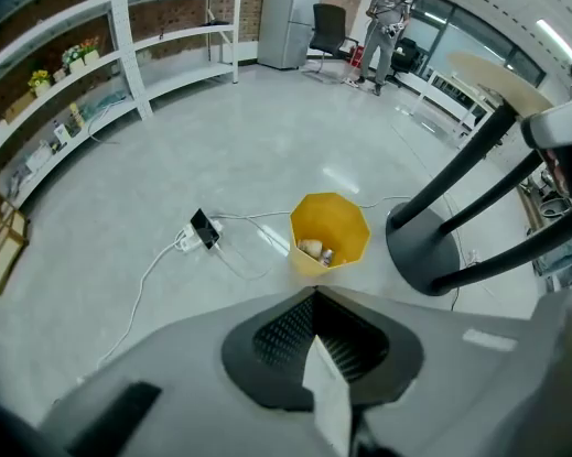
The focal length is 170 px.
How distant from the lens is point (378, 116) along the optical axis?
1.353 metres

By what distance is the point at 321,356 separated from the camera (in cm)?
50.1

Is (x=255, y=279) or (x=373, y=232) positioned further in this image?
(x=373, y=232)

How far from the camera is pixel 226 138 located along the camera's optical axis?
948 mm

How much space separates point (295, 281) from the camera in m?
0.634

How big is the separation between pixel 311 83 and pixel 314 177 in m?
1.629

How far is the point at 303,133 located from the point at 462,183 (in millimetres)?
1502

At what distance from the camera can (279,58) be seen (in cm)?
155.6

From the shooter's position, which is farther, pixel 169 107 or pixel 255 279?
pixel 169 107

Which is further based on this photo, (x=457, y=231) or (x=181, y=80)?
(x=181, y=80)

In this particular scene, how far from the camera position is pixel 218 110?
1.091m

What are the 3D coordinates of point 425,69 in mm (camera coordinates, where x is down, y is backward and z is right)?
(-3651, -1992, 3149)

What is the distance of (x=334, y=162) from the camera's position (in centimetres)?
93.7

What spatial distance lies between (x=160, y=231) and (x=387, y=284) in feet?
3.309

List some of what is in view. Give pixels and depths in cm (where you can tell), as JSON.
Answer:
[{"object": "bin", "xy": [330, 229], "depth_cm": 59.6}, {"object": "person", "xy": [379, 21]}]

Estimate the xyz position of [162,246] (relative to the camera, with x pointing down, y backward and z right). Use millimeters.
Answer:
(83, -638, -518)

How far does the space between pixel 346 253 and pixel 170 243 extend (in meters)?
0.702

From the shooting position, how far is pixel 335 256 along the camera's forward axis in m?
0.628
